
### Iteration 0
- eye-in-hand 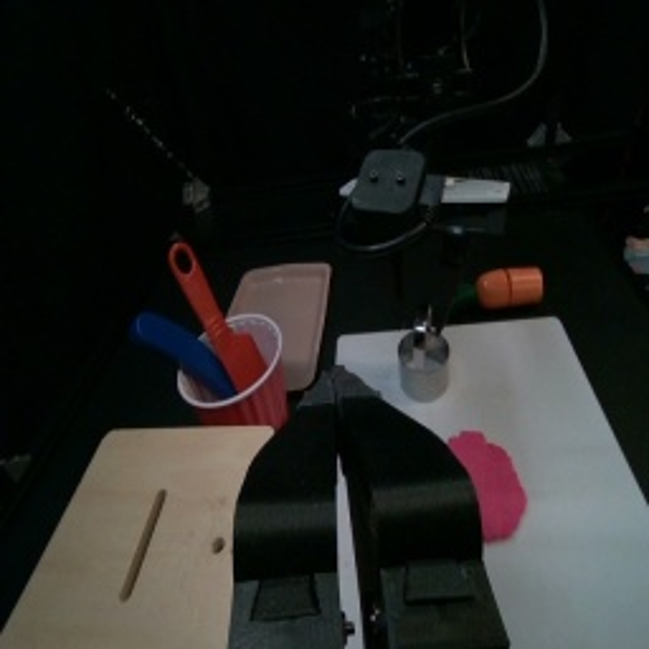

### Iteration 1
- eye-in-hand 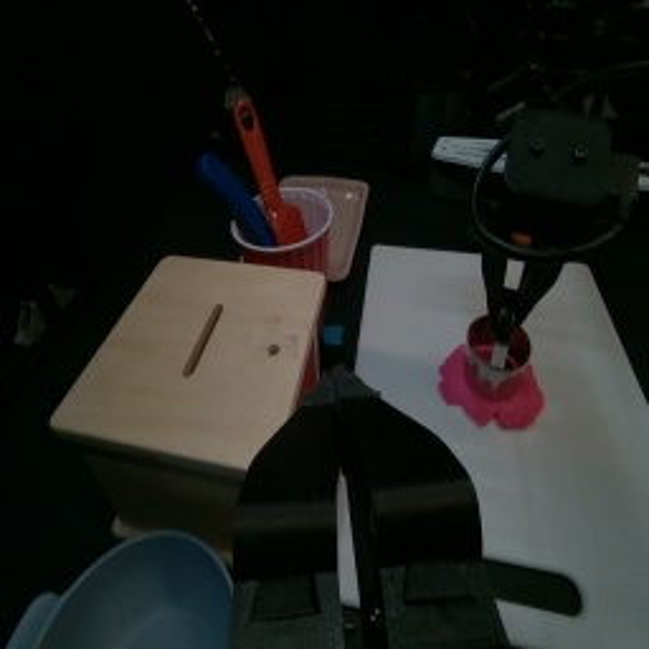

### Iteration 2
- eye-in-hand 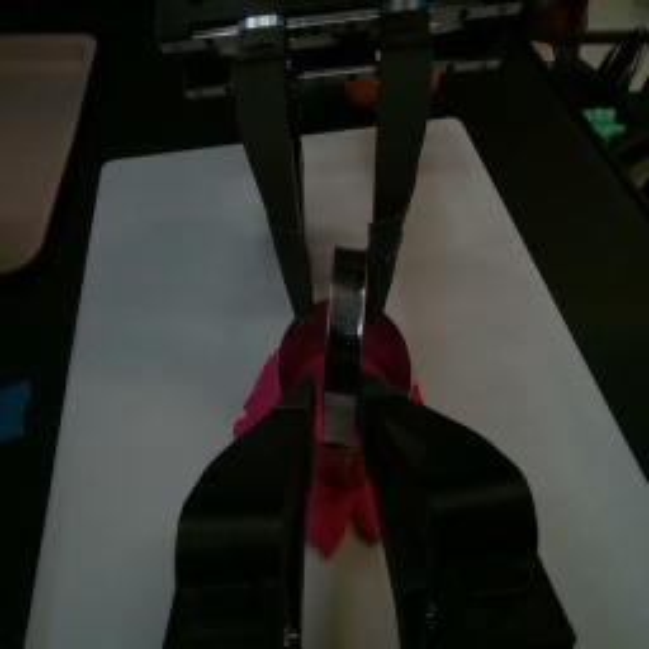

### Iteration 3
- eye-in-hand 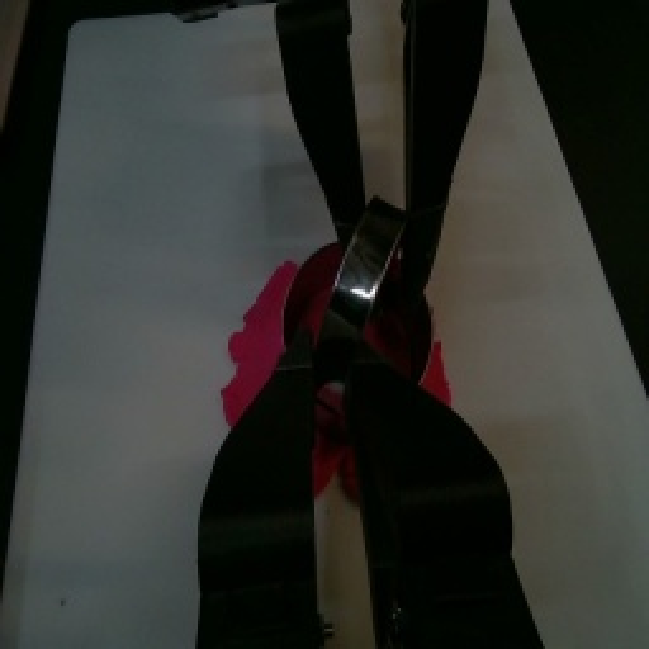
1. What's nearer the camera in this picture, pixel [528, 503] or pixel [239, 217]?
Pixel [528, 503].
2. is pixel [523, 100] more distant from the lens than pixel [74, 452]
Yep.
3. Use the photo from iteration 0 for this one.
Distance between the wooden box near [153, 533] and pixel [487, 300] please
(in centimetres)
43 centimetres.
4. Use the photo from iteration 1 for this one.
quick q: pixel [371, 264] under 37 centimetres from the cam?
Nope.
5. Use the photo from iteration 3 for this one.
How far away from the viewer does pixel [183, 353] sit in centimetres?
18 centimetres.
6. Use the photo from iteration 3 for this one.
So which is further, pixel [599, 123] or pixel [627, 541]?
Pixel [599, 123].
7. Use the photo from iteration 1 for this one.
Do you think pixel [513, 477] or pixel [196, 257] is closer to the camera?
Pixel [513, 477].
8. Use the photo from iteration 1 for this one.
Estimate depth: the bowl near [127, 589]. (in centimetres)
27 centimetres.
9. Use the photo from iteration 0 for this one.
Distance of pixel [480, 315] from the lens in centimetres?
51 centimetres.
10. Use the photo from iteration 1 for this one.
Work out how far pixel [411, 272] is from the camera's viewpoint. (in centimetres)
51 centimetres.
